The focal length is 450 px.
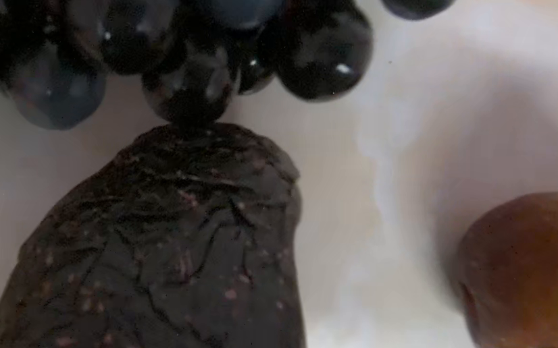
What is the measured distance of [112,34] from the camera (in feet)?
0.203

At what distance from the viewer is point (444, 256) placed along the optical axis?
5.48 inches

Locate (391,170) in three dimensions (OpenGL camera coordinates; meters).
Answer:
(0.028, 0.001, -0.130)

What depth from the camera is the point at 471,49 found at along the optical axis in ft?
0.443

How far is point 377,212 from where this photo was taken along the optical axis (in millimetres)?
130

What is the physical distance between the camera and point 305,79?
0.088m

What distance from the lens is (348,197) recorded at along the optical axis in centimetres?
12.7

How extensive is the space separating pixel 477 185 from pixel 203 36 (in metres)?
0.094

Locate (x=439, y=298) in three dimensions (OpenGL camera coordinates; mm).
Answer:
(42, -33, -140)

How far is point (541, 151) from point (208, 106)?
0.106m

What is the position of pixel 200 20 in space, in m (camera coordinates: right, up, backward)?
(-0.014, 0.025, -0.079)

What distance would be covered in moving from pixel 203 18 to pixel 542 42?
4.09 inches

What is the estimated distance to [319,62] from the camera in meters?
0.086

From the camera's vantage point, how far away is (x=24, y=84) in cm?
6.7

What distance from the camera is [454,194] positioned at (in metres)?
0.138
